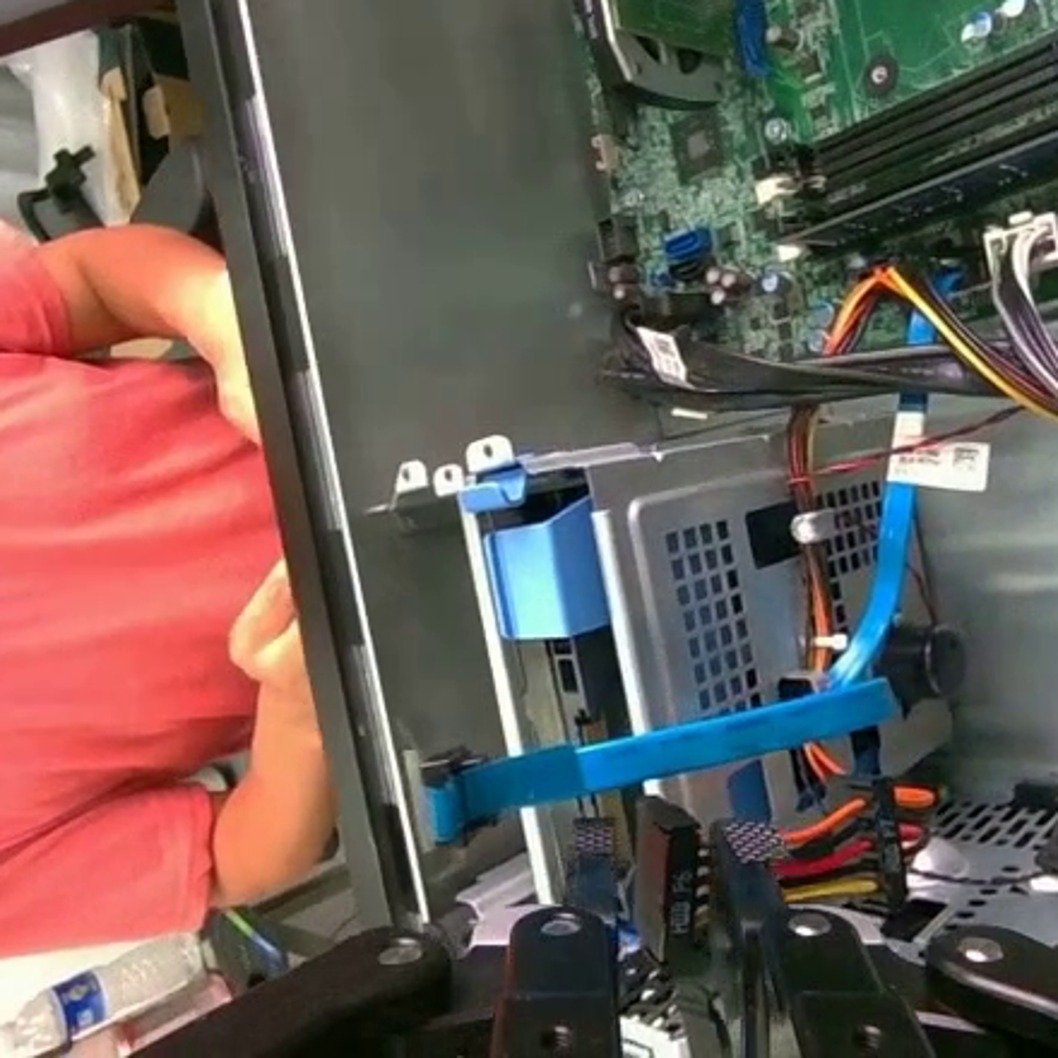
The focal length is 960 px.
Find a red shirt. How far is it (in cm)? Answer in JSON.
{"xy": [58, 522], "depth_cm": 65.3}
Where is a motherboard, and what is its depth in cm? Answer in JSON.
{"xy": [837, 90], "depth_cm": 30.2}
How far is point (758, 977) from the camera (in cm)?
11.6
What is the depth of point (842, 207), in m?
0.29
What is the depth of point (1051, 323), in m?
0.27
